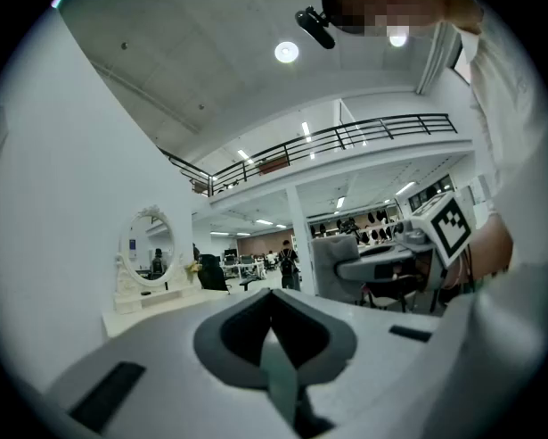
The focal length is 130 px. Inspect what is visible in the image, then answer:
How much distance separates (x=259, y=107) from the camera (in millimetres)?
3257

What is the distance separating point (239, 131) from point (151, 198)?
3.834 m

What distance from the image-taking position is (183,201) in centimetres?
135.6

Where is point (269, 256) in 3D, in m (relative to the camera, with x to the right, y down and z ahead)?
(-0.220, 1.841, 6.497)

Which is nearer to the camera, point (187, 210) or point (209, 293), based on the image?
point (209, 293)

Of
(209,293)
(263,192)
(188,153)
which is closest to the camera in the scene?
(209,293)

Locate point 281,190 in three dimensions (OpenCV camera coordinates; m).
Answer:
(0.166, -0.674, 3.068)

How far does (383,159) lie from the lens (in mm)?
2234

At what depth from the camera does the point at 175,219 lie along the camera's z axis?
1.203m

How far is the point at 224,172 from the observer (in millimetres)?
4021

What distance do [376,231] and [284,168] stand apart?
257.5 centimetres

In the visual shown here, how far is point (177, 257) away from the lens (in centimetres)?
112.2

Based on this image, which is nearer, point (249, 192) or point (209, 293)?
point (209, 293)

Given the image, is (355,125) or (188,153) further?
(188,153)

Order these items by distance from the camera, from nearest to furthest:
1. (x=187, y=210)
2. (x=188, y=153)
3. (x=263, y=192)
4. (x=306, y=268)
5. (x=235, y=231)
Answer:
(x=187, y=210)
(x=306, y=268)
(x=263, y=192)
(x=188, y=153)
(x=235, y=231)

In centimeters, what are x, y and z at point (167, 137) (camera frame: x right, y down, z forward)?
(-406.6, -315.5, 384.7)

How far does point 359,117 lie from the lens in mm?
2800

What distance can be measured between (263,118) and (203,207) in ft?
10.414

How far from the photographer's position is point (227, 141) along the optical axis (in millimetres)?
3967

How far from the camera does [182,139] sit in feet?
13.624

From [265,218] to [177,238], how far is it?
4519mm

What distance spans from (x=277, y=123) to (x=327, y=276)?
505.4cm

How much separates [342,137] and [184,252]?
3851 mm
